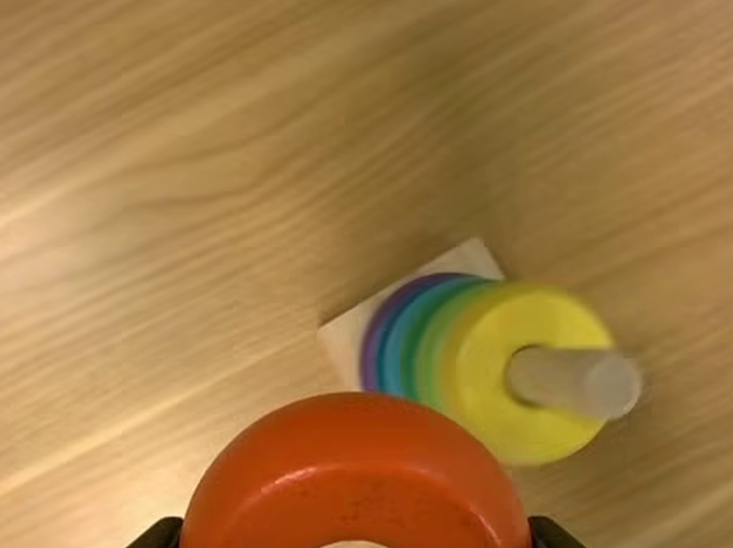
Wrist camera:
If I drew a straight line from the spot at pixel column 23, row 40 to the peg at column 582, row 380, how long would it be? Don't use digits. twenty-nine centimetres
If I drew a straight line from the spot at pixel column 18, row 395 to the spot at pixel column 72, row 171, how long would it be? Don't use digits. ten centimetres
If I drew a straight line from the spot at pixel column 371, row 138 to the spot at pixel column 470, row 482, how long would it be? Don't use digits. twenty-six centimetres
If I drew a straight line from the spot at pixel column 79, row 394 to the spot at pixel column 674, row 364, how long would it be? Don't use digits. twenty-eight centimetres
